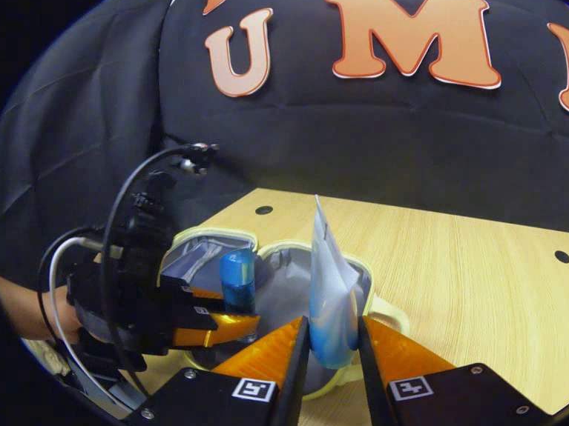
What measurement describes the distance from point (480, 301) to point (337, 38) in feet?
2.110

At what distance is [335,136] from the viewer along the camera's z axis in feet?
1.731

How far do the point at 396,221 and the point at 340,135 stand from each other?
0.268 metres

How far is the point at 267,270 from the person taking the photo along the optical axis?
0.395 metres

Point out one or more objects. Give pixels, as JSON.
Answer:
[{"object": "pale tube", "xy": [330, 291]}]

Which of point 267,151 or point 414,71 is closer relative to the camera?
point 414,71

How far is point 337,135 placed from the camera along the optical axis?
525 mm

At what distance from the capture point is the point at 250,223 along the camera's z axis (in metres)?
0.623

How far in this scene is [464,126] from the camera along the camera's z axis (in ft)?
1.141

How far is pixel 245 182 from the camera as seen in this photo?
0.790 metres

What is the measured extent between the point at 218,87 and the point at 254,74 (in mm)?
141

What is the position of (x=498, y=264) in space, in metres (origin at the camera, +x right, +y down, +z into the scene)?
(0.419, 0.118, 0.320)

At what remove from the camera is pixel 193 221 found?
0.755m

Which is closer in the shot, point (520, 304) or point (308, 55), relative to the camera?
point (520, 304)

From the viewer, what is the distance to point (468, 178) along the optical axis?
40.9 cm

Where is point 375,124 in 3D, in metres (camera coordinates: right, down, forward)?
(0.190, -0.223, 0.457)

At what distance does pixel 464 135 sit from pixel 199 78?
75.8cm

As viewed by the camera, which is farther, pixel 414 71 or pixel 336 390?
pixel 414 71
